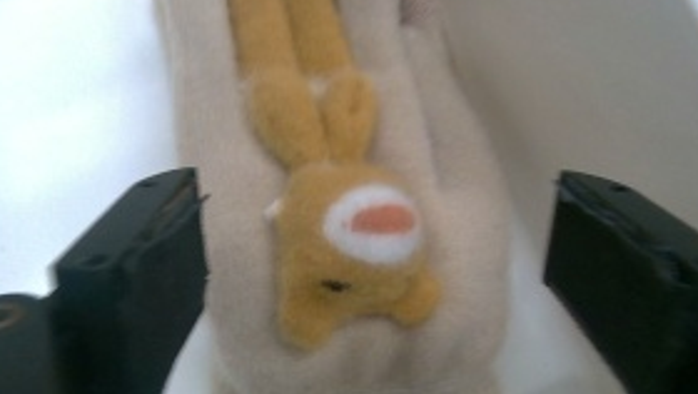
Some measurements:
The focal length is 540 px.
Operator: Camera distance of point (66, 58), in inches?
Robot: 7.4
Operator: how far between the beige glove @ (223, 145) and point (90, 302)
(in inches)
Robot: 3.0
